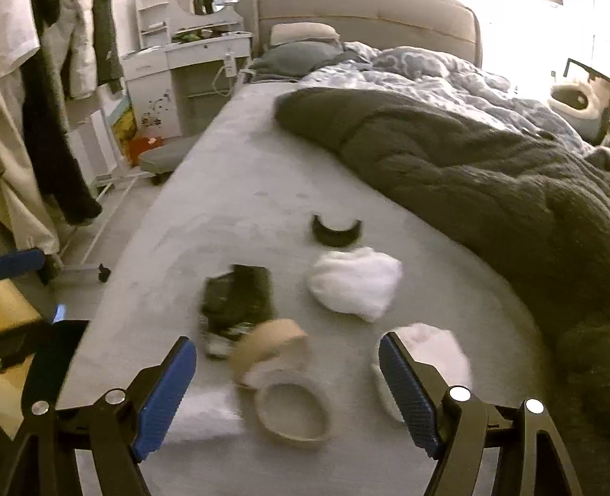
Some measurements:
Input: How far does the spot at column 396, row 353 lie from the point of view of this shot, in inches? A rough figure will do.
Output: Depth: 4 inches.
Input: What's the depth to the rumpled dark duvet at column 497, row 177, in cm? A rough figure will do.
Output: Estimated at 24 centimetres.
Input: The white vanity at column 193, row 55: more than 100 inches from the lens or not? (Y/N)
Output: N.
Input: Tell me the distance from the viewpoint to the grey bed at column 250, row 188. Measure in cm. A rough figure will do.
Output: 37 centimetres or so.
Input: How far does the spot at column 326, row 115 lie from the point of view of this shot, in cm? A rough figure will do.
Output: Its depth is about 41 centimetres.
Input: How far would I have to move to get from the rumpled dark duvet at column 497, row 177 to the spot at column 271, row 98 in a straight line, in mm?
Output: roughly 720 millimetres
